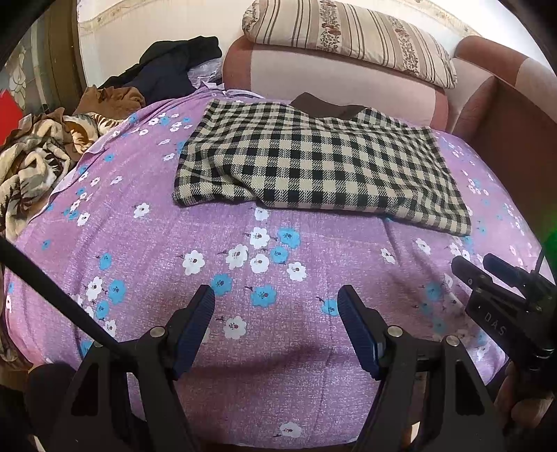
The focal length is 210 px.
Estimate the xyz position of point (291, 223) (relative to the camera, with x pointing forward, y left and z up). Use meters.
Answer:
(0.235, -0.016, 0.009)

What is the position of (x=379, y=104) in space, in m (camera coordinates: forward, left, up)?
(0.531, -0.323, 0.399)

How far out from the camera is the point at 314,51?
451 millimetres

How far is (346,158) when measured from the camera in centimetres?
24.3

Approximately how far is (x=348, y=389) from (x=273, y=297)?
103 mm

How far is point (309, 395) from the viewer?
0.414 feet

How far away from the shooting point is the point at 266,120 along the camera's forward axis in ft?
0.995

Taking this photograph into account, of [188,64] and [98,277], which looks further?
[188,64]

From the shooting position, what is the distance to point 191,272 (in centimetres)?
18.6

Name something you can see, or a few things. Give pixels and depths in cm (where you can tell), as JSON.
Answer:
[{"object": "purple flowered sheet", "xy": [244, 348], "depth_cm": 14.4}, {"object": "pink headboard", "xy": [331, 80], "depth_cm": 50.4}, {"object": "striped pillow", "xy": [348, 35]}, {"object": "checked cloth", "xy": [313, 167], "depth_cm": 23.6}]

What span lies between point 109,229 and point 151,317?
13.3cm

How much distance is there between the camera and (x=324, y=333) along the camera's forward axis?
0.509 ft

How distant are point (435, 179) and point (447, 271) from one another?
151 mm

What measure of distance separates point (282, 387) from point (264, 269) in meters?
0.107

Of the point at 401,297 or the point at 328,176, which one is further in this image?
the point at 328,176

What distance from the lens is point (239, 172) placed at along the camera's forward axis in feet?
0.757

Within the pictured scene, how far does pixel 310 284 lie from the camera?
0.187 metres

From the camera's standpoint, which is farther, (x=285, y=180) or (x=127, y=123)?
(x=127, y=123)
